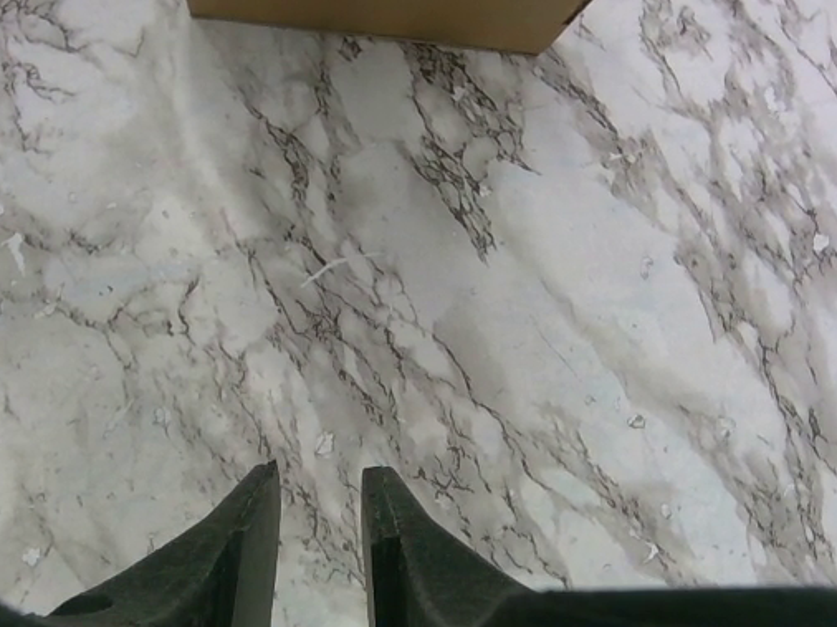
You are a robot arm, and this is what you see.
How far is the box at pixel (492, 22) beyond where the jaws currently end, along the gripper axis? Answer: 25.9 centimetres
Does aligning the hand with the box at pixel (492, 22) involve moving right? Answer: yes
